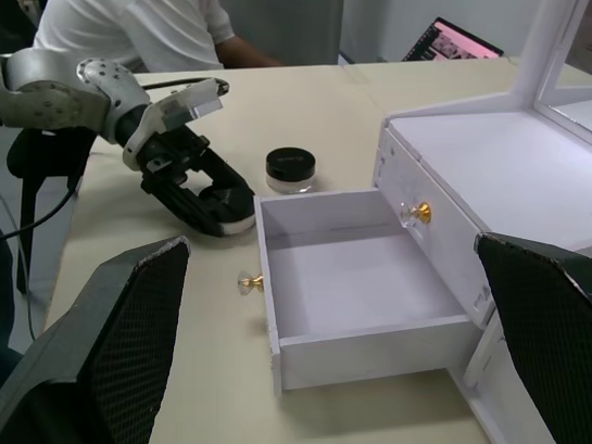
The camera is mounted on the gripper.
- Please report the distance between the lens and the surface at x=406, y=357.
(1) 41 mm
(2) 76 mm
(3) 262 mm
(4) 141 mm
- 3
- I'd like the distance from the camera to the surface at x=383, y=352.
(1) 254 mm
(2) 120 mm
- 1
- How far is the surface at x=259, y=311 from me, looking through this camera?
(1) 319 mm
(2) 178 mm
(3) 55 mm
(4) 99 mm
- 1
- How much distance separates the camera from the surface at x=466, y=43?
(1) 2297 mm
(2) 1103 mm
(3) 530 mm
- 2
